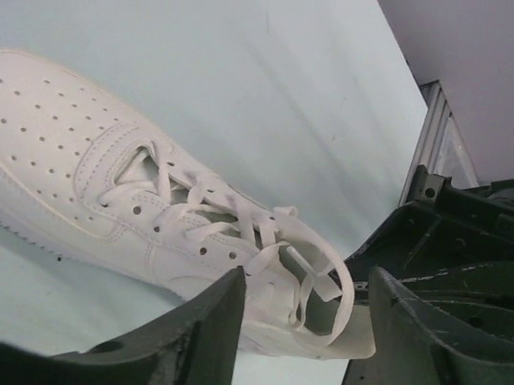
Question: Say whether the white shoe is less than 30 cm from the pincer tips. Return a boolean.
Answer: True

